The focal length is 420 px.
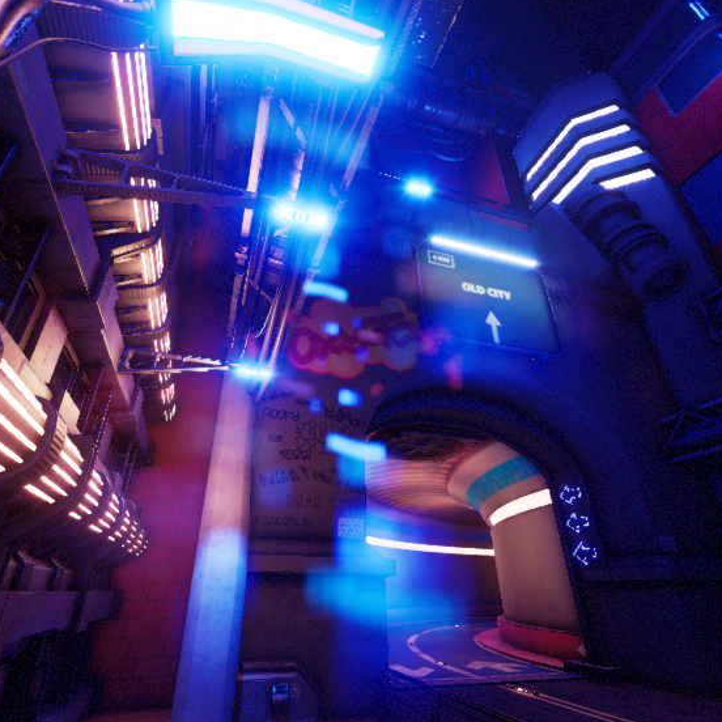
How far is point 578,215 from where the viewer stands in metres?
26.6

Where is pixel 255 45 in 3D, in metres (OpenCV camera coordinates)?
(-0.66, -1.98, 2.57)

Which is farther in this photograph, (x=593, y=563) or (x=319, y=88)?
(x=593, y=563)

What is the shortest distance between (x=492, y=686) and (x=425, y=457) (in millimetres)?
13518

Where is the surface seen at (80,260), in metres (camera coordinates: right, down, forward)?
(-3.99, -1.43, 5.72)

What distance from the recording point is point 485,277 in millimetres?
21888

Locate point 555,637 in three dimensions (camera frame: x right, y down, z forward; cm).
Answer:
(1028, 1473, 2302)

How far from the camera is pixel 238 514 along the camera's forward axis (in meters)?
10.3

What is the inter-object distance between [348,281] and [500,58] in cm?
6242

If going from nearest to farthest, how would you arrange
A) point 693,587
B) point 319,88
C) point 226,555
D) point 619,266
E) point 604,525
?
point 319,88 < point 226,555 < point 693,587 < point 604,525 < point 619,266

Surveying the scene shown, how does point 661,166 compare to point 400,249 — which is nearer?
point 400,249

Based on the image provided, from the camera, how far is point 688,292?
25.0 metres

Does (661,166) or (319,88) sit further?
(661,166)

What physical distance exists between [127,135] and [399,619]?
53.2 metres

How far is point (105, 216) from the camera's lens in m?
6.84

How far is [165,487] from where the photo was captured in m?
14.7

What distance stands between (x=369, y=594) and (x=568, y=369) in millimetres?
14964

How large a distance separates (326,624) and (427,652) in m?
17.0

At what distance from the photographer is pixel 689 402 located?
22.7 m

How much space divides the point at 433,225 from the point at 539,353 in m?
10.7

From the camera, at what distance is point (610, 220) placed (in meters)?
25.0

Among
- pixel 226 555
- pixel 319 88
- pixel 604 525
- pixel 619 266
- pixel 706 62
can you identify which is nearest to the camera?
pixel 319 88

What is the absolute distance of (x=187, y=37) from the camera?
240 centimetres
